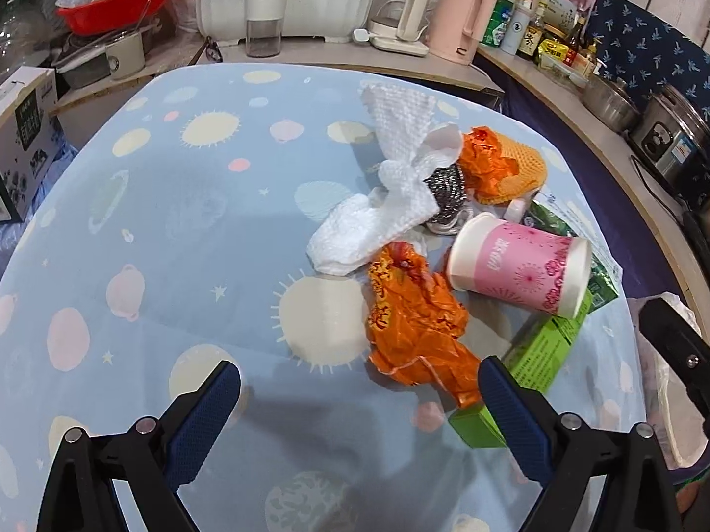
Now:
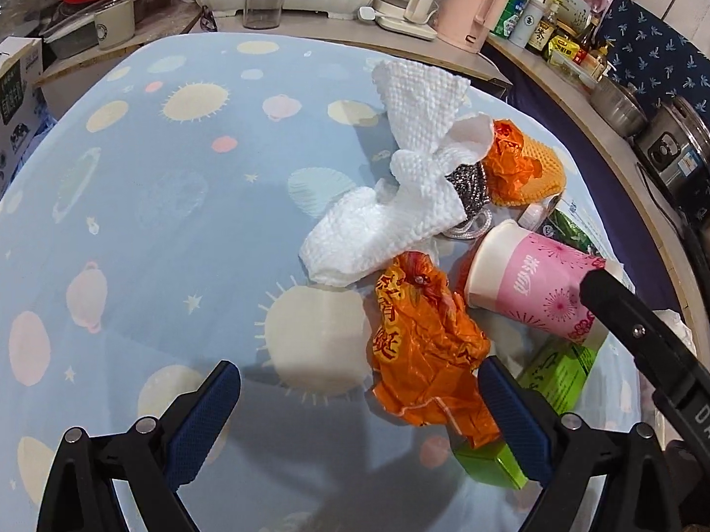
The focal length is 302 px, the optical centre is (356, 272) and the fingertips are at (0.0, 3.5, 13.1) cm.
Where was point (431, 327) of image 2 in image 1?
[414, 299]
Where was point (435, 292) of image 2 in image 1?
[417, 272]
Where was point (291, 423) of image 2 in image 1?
[301, 390]
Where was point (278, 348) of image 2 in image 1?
[289, 328]
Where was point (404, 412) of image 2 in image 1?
[395, 371]
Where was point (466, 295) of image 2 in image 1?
[447, 276]
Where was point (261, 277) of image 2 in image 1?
[273, 270]
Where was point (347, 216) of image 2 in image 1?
[344, 218]
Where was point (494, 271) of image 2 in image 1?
[470, 254]
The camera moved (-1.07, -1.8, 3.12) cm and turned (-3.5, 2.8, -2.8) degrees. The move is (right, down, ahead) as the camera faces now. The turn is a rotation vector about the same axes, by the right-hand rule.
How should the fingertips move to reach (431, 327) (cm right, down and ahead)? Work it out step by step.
Same point in image 1: (414, 299)
Lens distortion: small
Without the rotation = (414, 299) rotated by (3.5, -2.8, 2.8) degrees = (398, 283)
Shift in y = 283 - 327 = -44 px
Pixels from centre = 283 - 272 = 11 px
Depth = (focal length × move down - pixels from centre × move ahead) / shift = (302 × (-1.8) - 11 × 3.12) / (-44) = (-543.6 - 34.32) / (-44) = -577.92 / (-44) = 13.1 cm
Right of the camera = (x - centre x) × depth / focal length = (431 - 356) × 13.1 / 302 = 3.3 cm
Down from the camera = (y - centre y) × depth / focal length = (327 - 272) × 13.1 / 302 = 2.4 cm
Offset = (right, down, depth) - fingertips = (3.3, 2.4, 13.1) - (0.0, 3.5, 13.1) = (3.3, -1.1, 0.0) cm
Would closing now pinch that exact spot? maybe
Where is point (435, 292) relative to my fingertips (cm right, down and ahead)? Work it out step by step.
Same point in image 1: (417, 272)
Lens distortion: small
Without the rotation = (417, 272) rotated by (3.5, -2.8, 2.8) degrees = (402, 256)
Shift in y = 256 - 292 = -36 px
Pixels from centre = 256 - 272 = -16 px
Depth = (focal length × move down - pixels from centre × move ahead) / shift = (302 × (-1.8) - (-16) × 3.12) / (-36) = (-543.6 - (-49.92)) / (-36) = -493.68 / (-36) = 13.7 cm
Right of the camera = (x - centre x) × depth / focal length = (435 - 356) × 13.7 / 302 = 3.6 cm
Down from the camera = (y - centre y) × depth / focal length = (292 - 272) × 13.7 / 302 = 0.9 cm
Offset = (right, down, depth) - fingertips = (3.6, 0.9, 13.7) - (0.0, 3.5, 13.1) = (3.6, -2.6, 0.6) cm
Would closing now pinch that exact spot? no
